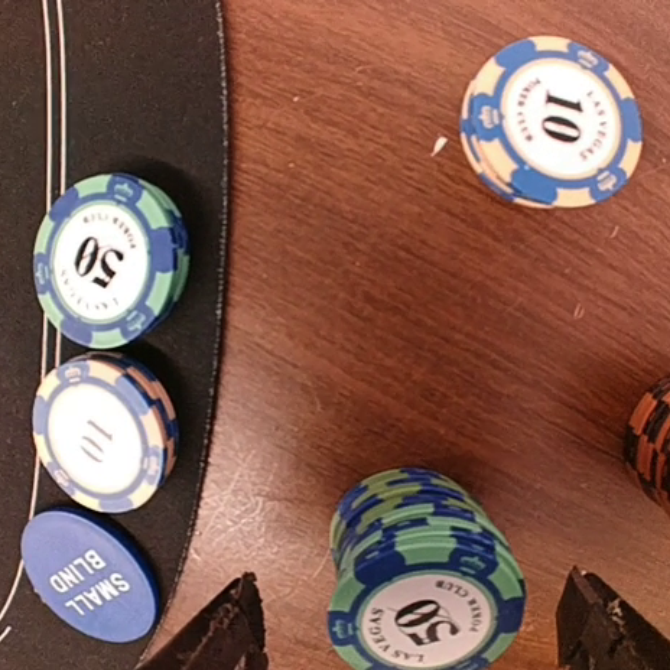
In the tool frame, what is the left/right and up/down move toward the blue button seen at (87,575)?
Answer: Left 97 millimeters, down 21 millimeters.
How far forward, along the gripper's axis, is the blue button seen at (87,575) from the tips of the jaws?
Answer: 13 millimeters.
